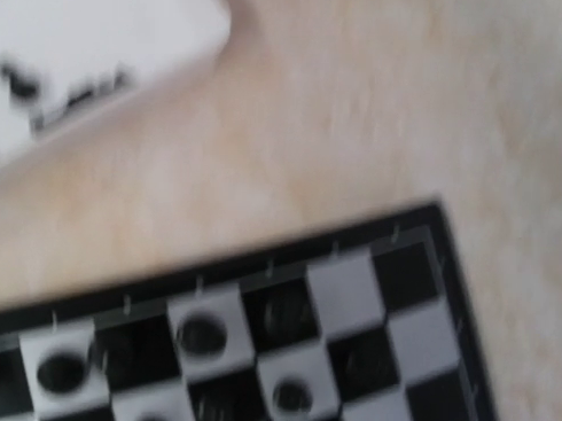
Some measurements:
What would you say the width of the black pawn at pixel (201, 335) is, in cm? Round it. Digits only. -> 2
what depth is the black pawn at pixel (201, 335) at
Report lengths in cm. Round it. Digits only. -> 24
how far away is the board at pixel (345, 324) from the camera in this shot
Report lengths in cm. Round it. Digits only. -> 25
